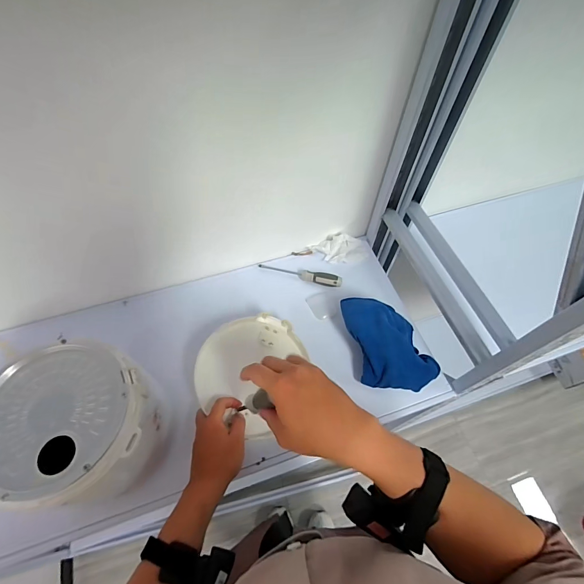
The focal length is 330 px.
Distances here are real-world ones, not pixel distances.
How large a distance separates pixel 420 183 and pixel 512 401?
4.851ft

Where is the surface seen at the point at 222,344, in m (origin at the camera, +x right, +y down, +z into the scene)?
(-0.123, 0.093, 0.588)

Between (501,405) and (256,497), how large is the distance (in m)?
1.269

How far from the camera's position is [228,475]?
1.516 ft

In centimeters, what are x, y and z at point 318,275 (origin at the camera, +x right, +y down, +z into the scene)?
(5.8, -3.6, 72.2)

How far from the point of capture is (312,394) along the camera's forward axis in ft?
1.105

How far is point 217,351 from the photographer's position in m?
0.580

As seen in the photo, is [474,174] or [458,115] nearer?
[458,115]

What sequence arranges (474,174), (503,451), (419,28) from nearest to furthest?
(419,28), (474,174), (503,451)

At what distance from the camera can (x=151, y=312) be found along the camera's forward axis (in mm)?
718

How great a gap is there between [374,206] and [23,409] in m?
0.696

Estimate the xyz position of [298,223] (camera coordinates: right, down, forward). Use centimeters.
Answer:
(1.5, -15.8, 76.1)

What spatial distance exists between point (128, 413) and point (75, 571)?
135.6 centimetres

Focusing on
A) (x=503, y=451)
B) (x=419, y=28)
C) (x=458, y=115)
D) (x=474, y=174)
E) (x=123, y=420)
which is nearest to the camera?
(x=123, y=420)

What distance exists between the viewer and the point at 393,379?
1.894 ft

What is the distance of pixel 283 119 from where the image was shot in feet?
2.051

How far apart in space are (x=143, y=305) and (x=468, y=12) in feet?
2.415

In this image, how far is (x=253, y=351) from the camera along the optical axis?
0.606 m

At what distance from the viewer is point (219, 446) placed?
18.72 inches

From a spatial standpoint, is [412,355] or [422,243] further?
[422,243]

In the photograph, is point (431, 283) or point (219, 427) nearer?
point (219, 427)

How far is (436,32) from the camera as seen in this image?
1.454 feet

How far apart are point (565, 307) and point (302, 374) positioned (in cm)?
31.2
